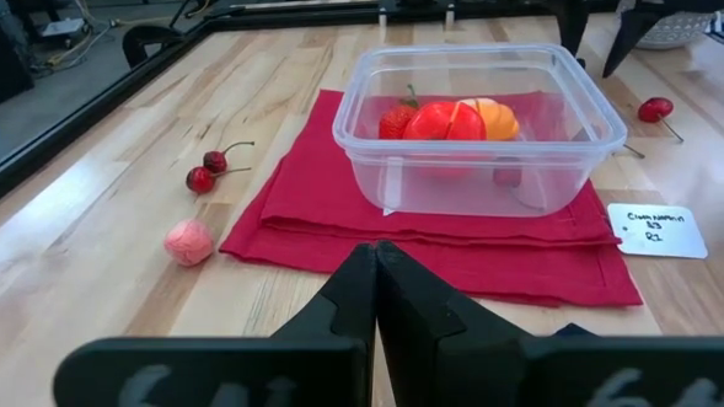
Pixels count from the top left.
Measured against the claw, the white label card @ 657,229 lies right.
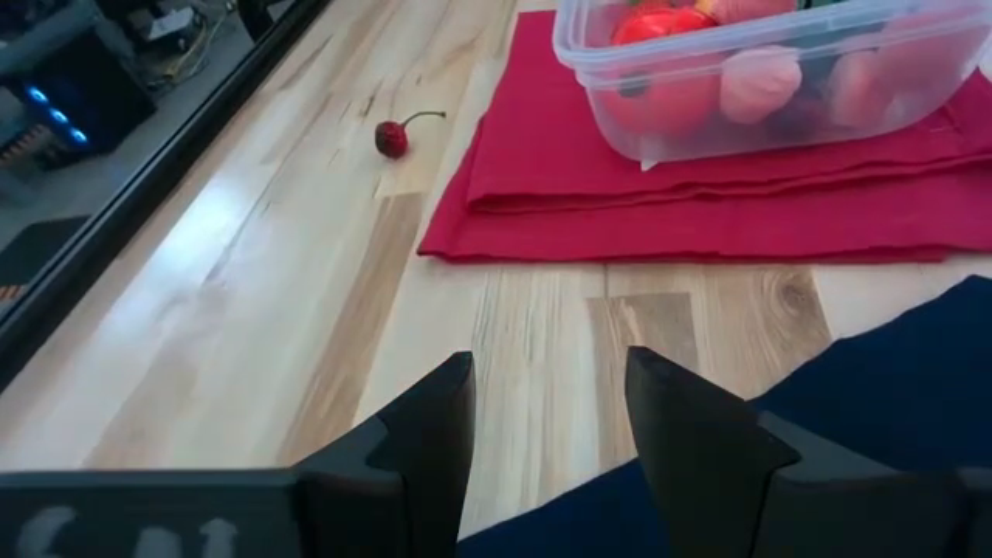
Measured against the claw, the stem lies left.
